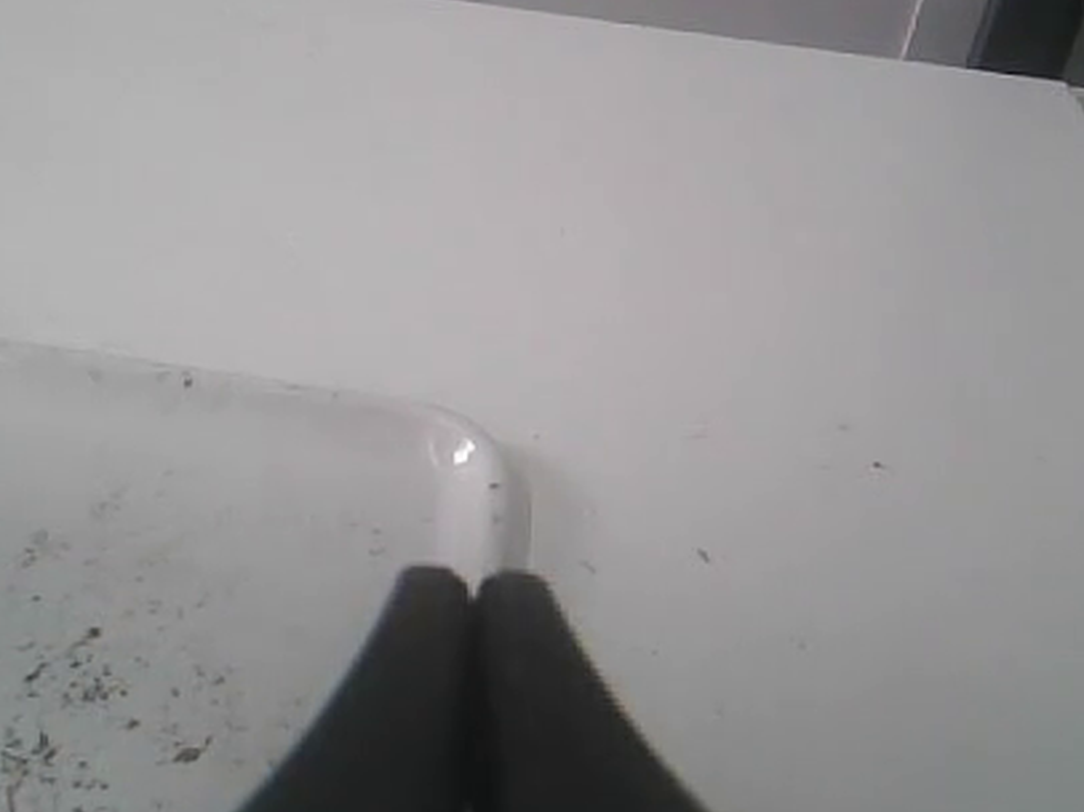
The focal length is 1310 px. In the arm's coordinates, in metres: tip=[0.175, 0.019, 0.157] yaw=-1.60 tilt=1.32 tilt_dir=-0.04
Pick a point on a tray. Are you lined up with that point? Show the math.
Tray: pixel (44, 596)
Where the gripper would land if lowered vertically: below the picture
Offset right in the picture ≈ -0.095 m
Offset up in the picture ≈ 0.152 m
Picture right, in the arm's axes = (cos(yaw), sin(yaw)) = (cos(-1.60), sin(-1.60)) = (-0.029, -1.000)
Picture up, in the arm's axes = (-sin(yaw), cos(yaw)) = (1.000, -0.029)
Move = offset right × picture right + offset up × picture up = -0.095 × (-0.029, -1.000) + 0.152 × (1.000, -0.029) = (0.155, 0.091) m
New position = tip + move = (0.175, 0.019) + (0.155, 0.091) = (0.330, 0.110) m
Distance to move = √(0.155² + 0.091²) = 0.180 m
Lined up (within 0.02 m)? 0.180 ≥ 0.02, so no
